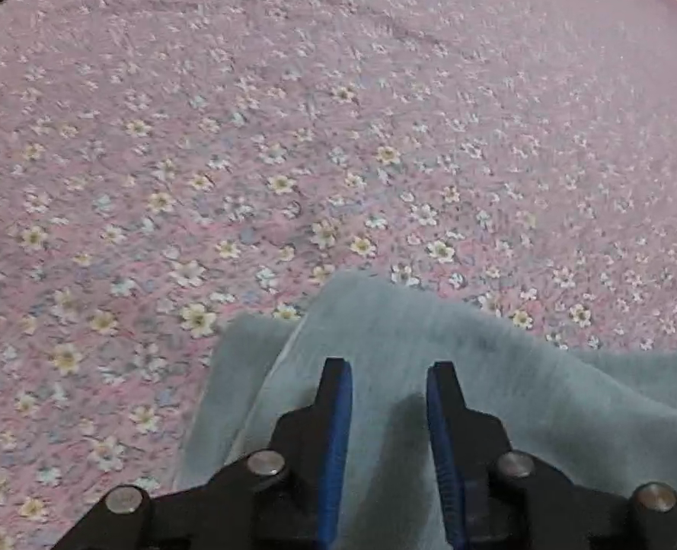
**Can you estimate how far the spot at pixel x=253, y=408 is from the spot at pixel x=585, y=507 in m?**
0.089 m.

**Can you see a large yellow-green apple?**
No.

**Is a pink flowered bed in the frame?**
Yes.

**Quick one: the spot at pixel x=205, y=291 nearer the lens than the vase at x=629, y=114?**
Vase not found.

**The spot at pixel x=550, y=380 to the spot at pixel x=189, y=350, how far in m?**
0.117 m.

